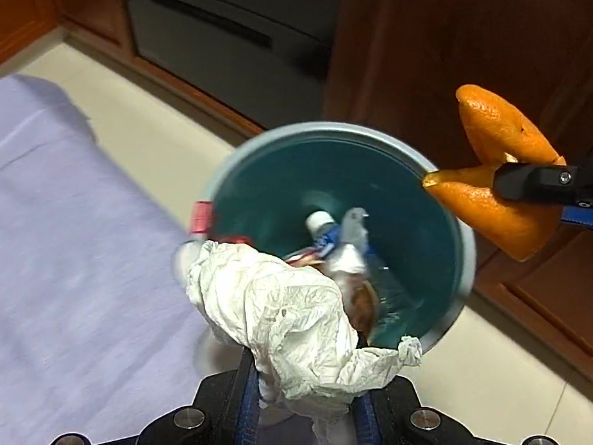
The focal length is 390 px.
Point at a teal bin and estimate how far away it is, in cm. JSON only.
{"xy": [294, 171], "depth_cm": 39.9}
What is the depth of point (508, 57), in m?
0.36
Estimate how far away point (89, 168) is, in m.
0.25
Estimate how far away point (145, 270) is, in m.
0.22
